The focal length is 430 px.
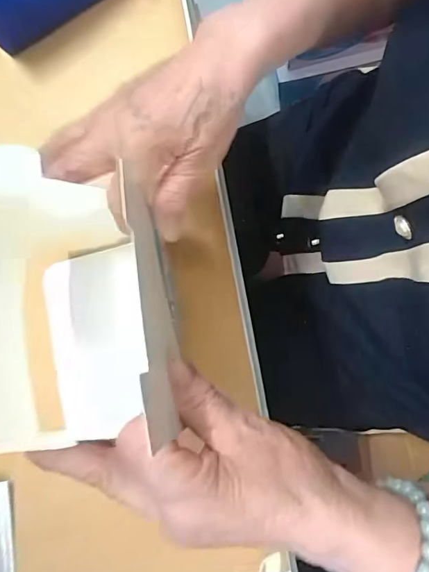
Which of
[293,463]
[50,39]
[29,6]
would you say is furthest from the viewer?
[50,39]

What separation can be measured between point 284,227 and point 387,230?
0.542ft

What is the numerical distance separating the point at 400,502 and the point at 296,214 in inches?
10.71

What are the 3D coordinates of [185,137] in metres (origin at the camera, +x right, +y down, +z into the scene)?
(-0.016, -0.089, 0.248)

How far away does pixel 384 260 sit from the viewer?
310 mm

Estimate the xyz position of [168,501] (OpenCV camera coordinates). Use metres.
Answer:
(-0.018, 0.094, 0.224)

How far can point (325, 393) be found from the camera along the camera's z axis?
1.601 ft

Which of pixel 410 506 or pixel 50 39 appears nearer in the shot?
pixel 410 506

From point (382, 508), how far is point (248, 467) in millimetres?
77

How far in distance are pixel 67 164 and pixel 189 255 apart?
0.13m

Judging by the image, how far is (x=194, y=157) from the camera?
0.26 metres

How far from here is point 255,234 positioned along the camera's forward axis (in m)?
0.50

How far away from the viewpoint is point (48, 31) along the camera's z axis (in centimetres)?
40.4

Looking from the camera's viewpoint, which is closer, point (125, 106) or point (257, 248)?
point (125, 106)

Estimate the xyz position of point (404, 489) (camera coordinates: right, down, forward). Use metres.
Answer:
(0.115, 0.117, 0.270)

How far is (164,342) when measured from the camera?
275mm

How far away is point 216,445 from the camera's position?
23.8 cm

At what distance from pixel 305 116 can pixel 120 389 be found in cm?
33.4

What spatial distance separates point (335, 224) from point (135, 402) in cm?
20.4

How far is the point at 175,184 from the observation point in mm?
266

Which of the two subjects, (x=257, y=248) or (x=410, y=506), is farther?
(x=257, y=248)

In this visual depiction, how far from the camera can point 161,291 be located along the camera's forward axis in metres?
0.28

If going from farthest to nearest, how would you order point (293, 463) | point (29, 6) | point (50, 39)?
1. point (50, 39)
2. point (29, 6)
3. point (293, 463)
